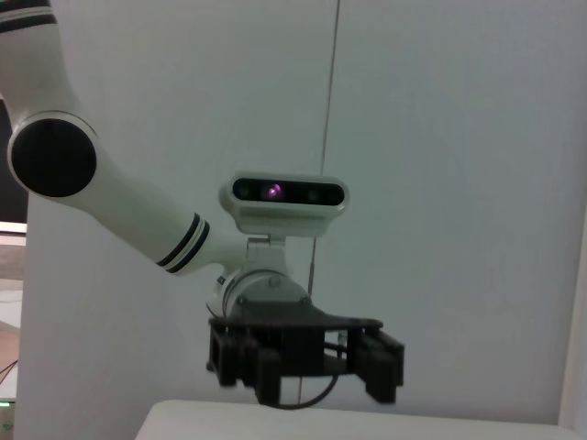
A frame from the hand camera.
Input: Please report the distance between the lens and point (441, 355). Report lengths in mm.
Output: 785 millimeters
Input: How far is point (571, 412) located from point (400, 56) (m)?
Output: 0.550 meters
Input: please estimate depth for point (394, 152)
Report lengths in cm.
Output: 75.9 centimeters
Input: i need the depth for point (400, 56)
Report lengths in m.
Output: 0.749 meters
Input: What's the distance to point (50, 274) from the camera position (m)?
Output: 0.727 meters
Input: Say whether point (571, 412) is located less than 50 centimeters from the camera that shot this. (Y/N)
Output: N
